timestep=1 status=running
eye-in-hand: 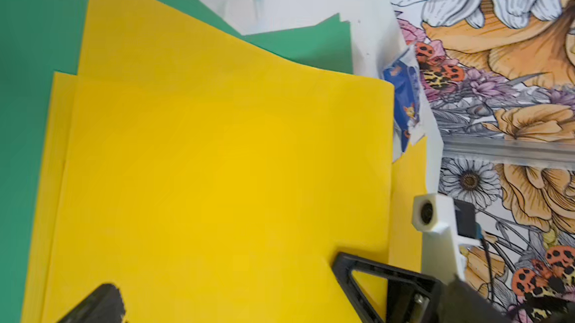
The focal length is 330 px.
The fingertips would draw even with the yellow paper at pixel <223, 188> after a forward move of eleven centimetres.
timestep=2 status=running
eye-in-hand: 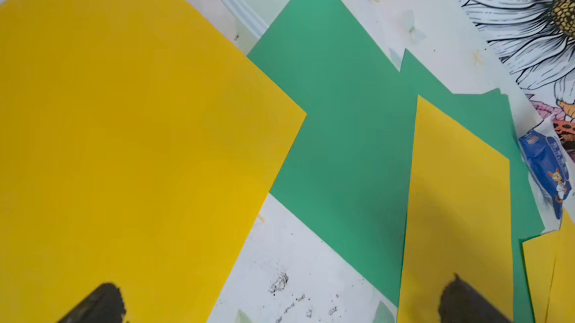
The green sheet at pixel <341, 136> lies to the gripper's right.
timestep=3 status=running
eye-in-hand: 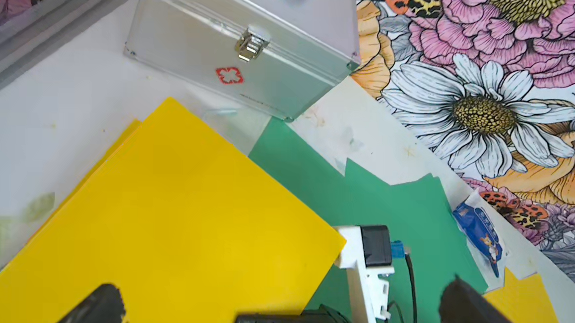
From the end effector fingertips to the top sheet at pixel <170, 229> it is twenty-one centimetres.
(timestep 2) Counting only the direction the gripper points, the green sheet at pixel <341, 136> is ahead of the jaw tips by twenty-one centimetres.
